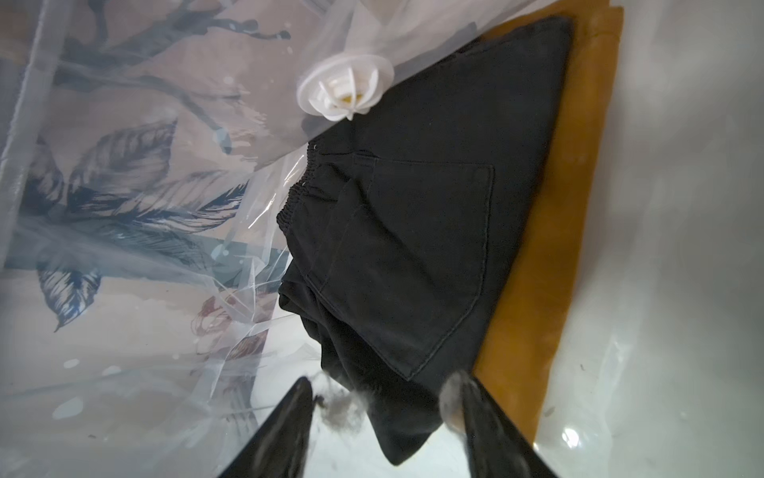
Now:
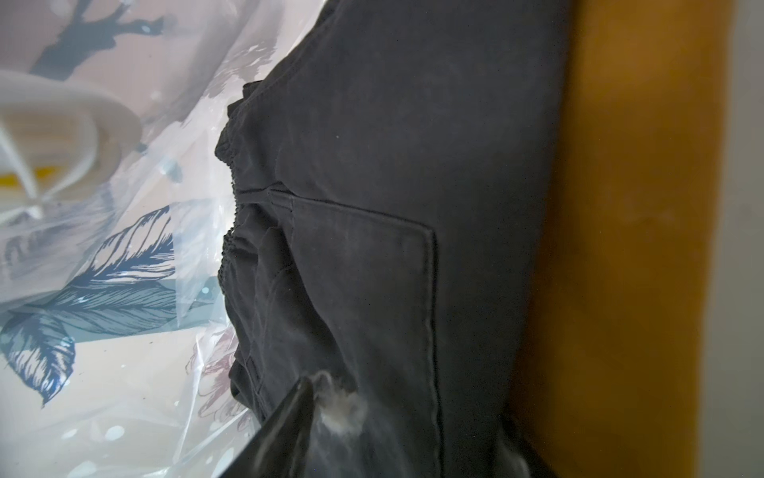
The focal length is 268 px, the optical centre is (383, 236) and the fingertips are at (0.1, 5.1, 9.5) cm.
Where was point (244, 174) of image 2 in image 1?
[330, 142]
